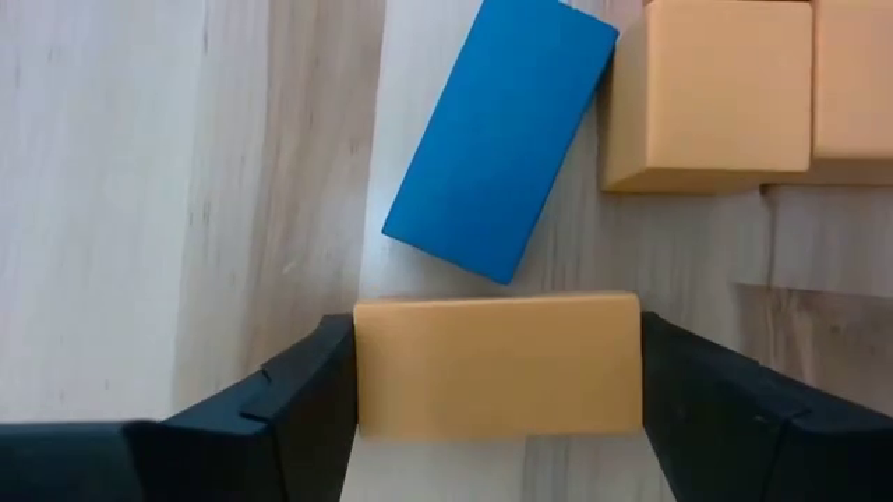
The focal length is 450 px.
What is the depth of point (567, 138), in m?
0.094
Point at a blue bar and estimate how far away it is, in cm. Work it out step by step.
Pixel: (498, 137)
Endpoints: (437, 101), (564, 158)
Size in pixels = sqrt((564 - 437)^2 + (158 - 101)^2) = 139 px
Real size ≈ 2.9 cm
Distance from the camera = focal length * real size / size in pixels = 450 * 2.9 / 139 = 9.4 cm
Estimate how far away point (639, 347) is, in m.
0.093
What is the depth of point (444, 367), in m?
0.093
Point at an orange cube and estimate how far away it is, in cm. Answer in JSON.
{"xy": [705, 91], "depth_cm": 7.8}
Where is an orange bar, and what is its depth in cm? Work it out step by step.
Pixel: (497, 364)
Endpoints: (358, 372), (642, 363)
Size in pixels = sqrt((642 - 358)^2 + (372 - 363)^2) = 284 px
Real size ≈ 5.7 cm
Distance from the camera = focal length * real size / size in pixels = 450 * 5.7 / 284 = 9.0 cm
